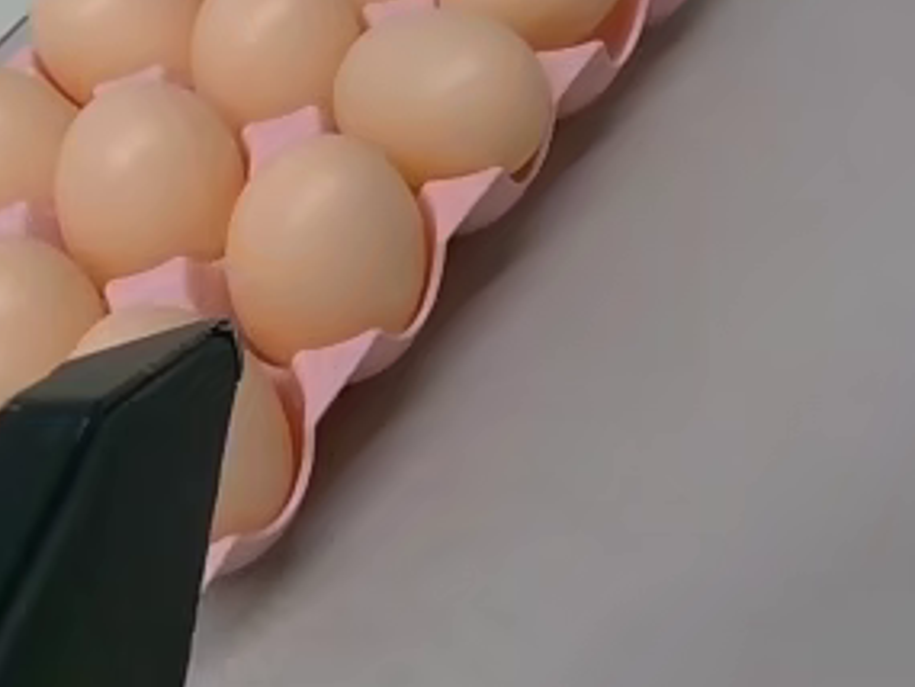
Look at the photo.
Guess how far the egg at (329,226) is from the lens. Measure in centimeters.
23.9 centimeters

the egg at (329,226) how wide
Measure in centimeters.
3.9 centimeters

